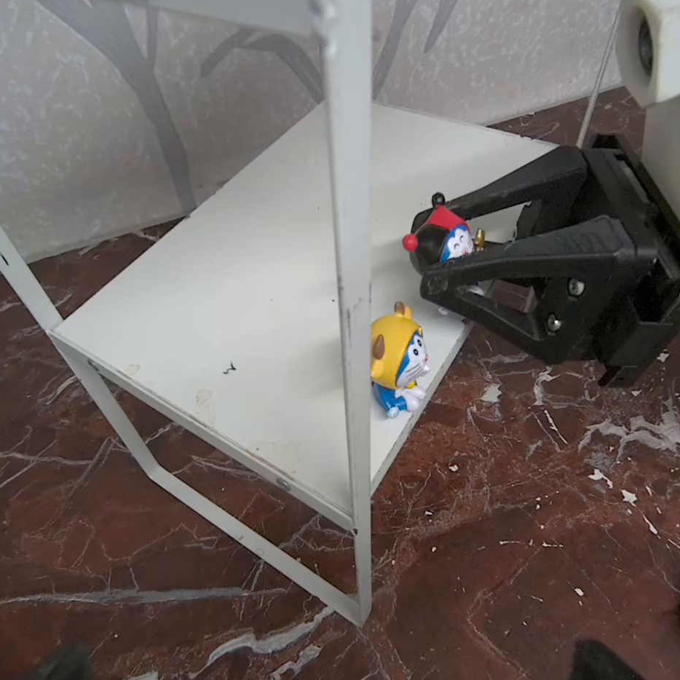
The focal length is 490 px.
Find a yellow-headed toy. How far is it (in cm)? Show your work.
Pixel: (398, 336)
Opposite edges: (399, 302), (399, 412)
Size in pixels = 412 - 302 = 110 px
True size ≈ 4.7 cm
Depth = focal length * true size / size in pixels = 490 * 4.7 / 110 = 20.9 cm
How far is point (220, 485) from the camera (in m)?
0.396
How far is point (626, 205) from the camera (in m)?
0.204
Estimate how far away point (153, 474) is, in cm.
40.3
